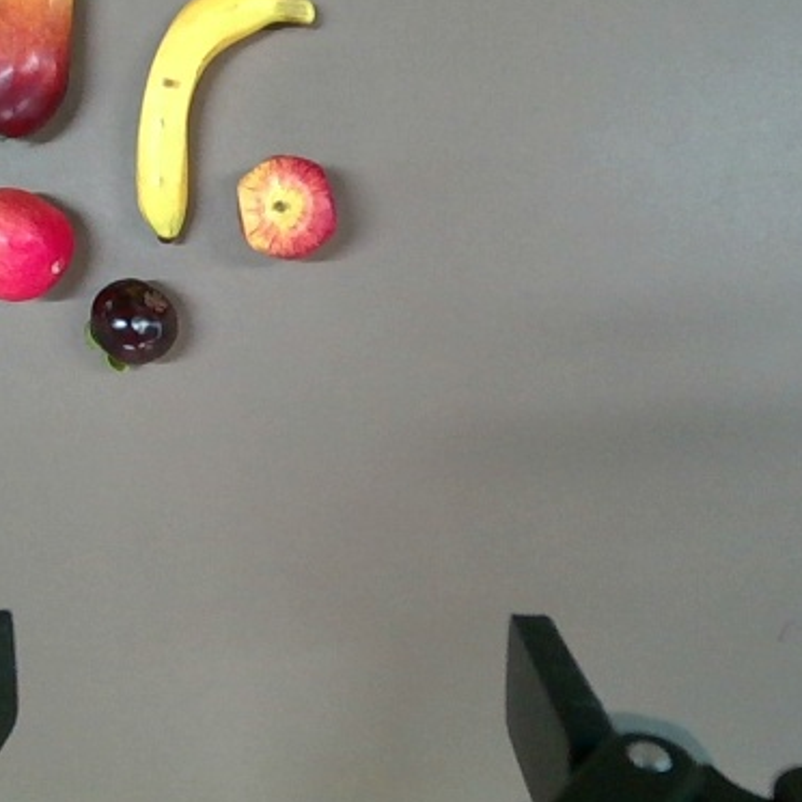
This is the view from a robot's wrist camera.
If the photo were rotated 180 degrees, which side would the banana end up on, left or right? right
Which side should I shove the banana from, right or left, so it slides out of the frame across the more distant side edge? left
